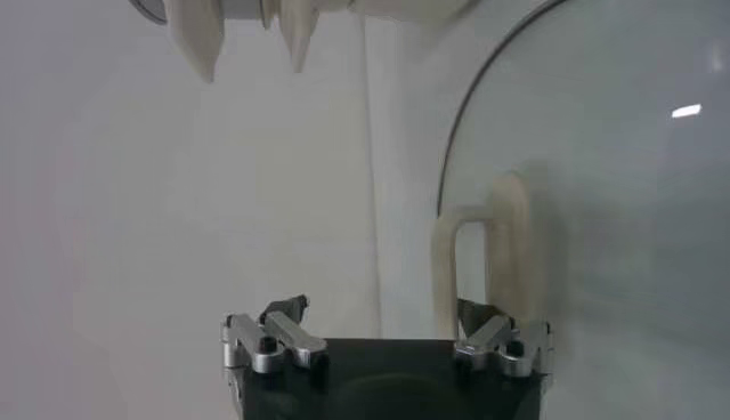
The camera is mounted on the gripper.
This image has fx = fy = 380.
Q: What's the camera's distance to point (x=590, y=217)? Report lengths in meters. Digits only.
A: 0.184
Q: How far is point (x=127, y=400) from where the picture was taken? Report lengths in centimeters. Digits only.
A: 52.8
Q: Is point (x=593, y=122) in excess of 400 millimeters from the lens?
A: no
